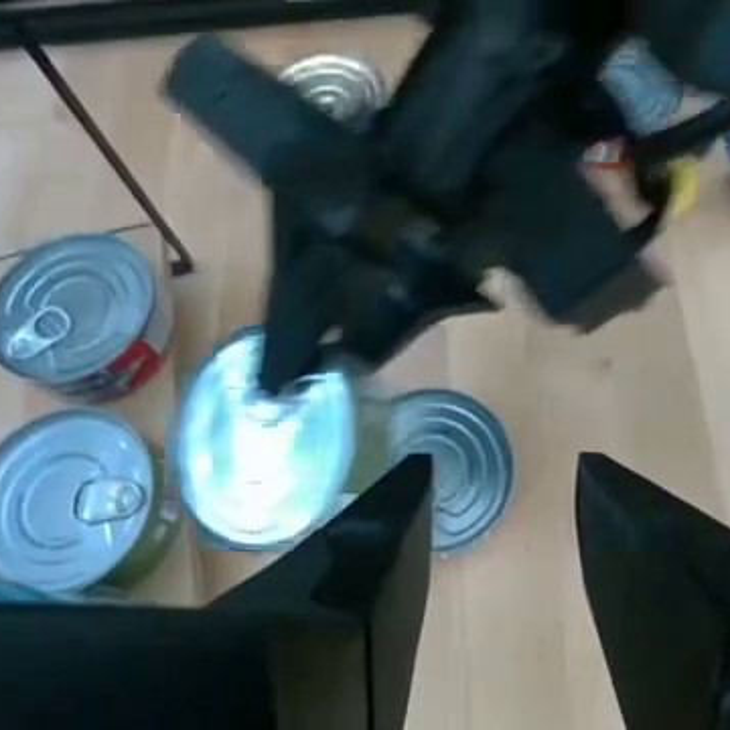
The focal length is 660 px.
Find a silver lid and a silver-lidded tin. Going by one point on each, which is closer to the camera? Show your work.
Silver lid: at (63, 487), depth ≈ 28.9 cm
Silver-lidded tin: at (274, 453), depth ≈ 23.4 cm
Compare the depths: 23.4 < 28.9
Answer: silver-lidded tin
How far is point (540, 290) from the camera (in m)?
0.20
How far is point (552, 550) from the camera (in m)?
0.34
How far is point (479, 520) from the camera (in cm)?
32.4
